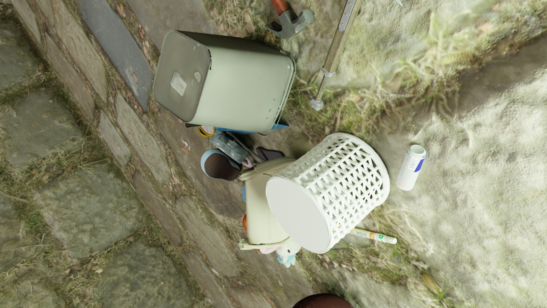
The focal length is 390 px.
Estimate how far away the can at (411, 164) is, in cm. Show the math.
Opposite edges: (419, 145), (402, 190)
Physical size ≈ 8.9 cm
Apparent size = sqrt((419 - 402)^2 + (190 - 145)^2) = 48 px
Depth = focal length * physical size / apparent size = 390 * 8.9 / 48 = 72.3 cm
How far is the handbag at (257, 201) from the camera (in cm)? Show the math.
Opposite edges: (267, 160), (266, 247)
Physical size ≈ 22.5 cm
Apparent size = sqrt((267 - 266)^2 + (247 - 160)^2) = 87 px
Depth = focal length * physical size / apparent size = 390 * 22.5 / 87 = 100.9 cm
